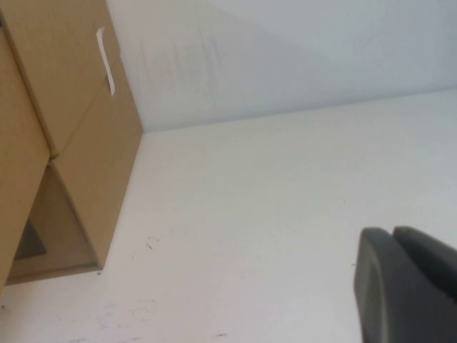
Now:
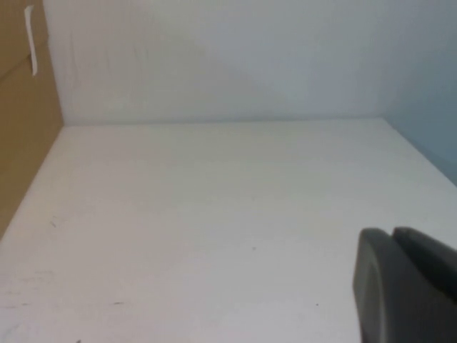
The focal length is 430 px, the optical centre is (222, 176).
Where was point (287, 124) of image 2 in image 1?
[371, 106]
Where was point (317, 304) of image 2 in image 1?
hidden
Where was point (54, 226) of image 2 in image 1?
[150, 248]
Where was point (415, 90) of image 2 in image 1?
out of view
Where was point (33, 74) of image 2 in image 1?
[112, 94]
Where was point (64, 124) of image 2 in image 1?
[144, 131]
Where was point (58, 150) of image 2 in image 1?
[142, 161]
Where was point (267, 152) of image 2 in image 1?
[352, 144]
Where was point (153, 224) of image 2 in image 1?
[243, 241]
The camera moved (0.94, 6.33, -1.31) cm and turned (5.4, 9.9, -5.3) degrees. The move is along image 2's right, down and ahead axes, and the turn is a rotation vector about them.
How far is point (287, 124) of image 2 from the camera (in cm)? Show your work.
In image 1: (371, 106)
Lens distortion: small
With the camera's turn undone = (371, 106) rotated by (-5.4, -9.9, 5.3) degrees = (294, 159)
Disparity in y = 159 − 124 = 35 px
Pixels from centre = 159 − 176 = -17 px
Depth = (focal length × move down − pixels from centre × move ahead) ÷ disparity = (430 × 6.33 − (-17) × (-1.31)) ÷ 35 = (2721.9 − 22.27) ÷ 35 = 2699.63 ÷ 35 = 77.1 cm
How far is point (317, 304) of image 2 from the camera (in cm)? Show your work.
In image 1: hidden, so can't triangulate
Estimated depth ≈ 37.9 cm
